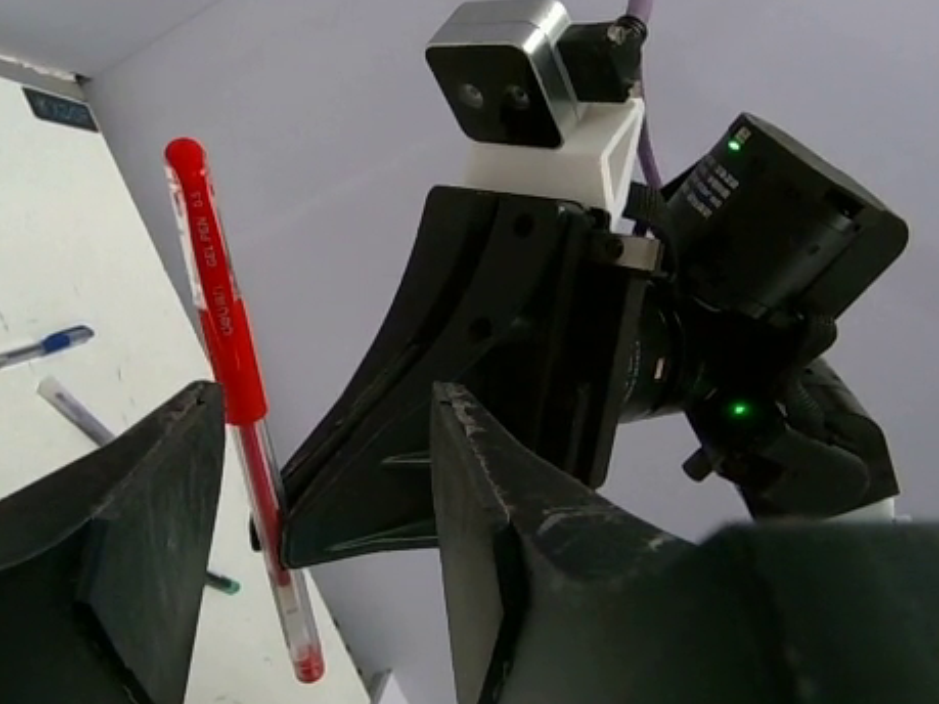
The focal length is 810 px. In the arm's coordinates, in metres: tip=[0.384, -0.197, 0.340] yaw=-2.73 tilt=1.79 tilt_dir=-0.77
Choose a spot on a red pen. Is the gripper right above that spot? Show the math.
Red pen: at (219, 305)
Where the gripper would land: left of the image
Offset right in the image: about -0.016 m (measured parallel to the ground, though from here the point appears right of the landing spot)
Offset up in the image: about 0.028 m
Image right, in the arm's axes = (cos(yaw), sin(yaw)) = (cos(-2.73), sin(-2.73)) = (-0.916, -0.400)
Image up, in the arm's axes = (-sin(yaw), cos(yaw)) = (0.400, -0.916)
Move = offset right * image right + offset up * image up = -0.016 * (-0.916, -0.400) + 0.028 * (0.400, -0.916) = (0.026, -0.019) m
Goal = tip + move = (0.384, -0.197) + (0.026, -0.019) = (0.410, -0.216) m
Length of the move = sqrt(0.026^2 + (-0.019)^2) = 0.032 m
Lined up (within 0.02 m)? 0.032 >= 0.02, so no
